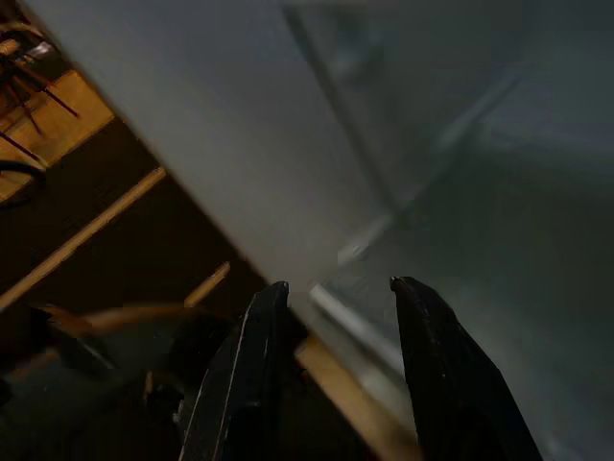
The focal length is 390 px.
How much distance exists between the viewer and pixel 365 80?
31.2 cm

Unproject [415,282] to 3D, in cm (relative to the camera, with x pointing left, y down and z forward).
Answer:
(-2.9, 1.5, 10.3)

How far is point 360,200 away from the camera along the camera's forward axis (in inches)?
14.05

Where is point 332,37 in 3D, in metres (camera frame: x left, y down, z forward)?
(-0.018, -0.138, 0.284)

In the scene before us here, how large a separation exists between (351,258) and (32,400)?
0.29 m

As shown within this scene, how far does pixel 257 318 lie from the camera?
0.289 ft

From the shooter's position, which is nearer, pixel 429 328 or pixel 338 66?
pixel 429 328

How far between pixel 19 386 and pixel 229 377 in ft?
1.12

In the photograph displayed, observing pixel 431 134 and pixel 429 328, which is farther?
pixel 431 134

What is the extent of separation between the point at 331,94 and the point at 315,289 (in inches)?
6.93

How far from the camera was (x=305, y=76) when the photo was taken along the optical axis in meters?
0.28

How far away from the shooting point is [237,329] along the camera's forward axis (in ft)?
0.29

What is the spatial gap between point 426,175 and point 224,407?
361mm

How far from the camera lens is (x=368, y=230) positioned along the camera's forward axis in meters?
0.38

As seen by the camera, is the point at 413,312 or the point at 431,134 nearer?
the point at 413,312

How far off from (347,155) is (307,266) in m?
0.10

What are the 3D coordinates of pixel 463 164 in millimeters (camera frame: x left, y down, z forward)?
(-167, -66, 415)

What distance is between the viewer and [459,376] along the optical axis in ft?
0.23

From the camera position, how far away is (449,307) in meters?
0.09

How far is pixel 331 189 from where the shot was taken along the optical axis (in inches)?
13.22

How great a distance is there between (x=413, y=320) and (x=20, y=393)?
0.36 meters
